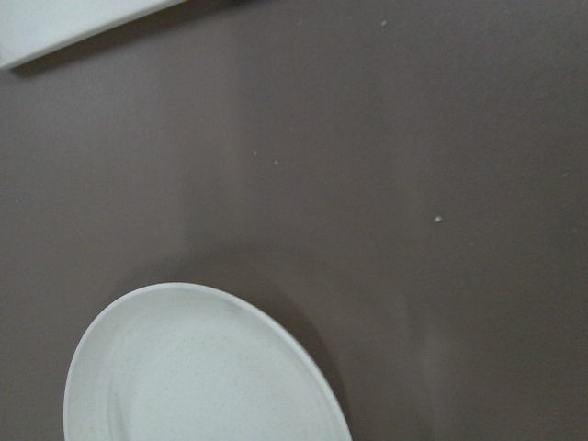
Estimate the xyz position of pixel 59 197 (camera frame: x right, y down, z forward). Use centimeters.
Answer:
(-17.1, -1.5, 30.7)

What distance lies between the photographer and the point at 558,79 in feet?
0.597

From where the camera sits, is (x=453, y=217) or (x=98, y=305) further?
(x=98, y=305)

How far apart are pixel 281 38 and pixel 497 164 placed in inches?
5.12

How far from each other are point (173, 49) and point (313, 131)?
0.354 feet

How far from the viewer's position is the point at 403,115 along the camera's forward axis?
0.683 feet

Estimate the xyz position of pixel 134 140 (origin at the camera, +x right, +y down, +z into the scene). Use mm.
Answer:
(-104, -51, 276)

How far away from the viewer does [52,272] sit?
314mm

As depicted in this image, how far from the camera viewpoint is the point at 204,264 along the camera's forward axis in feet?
0.850

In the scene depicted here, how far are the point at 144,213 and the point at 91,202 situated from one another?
0.048m

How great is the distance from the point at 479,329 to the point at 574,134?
0.096 m

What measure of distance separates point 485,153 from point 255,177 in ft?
0.392

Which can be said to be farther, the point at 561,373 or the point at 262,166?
the point at 262,166

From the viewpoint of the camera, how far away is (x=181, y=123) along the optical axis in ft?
0.856

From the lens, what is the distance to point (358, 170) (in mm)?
218

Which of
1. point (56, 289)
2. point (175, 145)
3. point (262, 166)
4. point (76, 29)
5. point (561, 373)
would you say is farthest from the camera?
point (56, 289)

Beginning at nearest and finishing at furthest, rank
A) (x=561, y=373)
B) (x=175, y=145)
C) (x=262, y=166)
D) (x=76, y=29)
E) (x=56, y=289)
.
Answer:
(x=561, y=373)
(x=262, y=166)
(x=175, y=145)
(x=76, y=29)
(x=56, y=289)

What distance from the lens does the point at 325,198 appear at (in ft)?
0.743

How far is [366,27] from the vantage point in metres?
0.214

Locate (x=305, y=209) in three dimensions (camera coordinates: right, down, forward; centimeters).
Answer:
(0.6, -0.6, 23.1)

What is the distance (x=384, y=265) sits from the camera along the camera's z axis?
0.707 ft

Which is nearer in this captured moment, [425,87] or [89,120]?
[425,87]
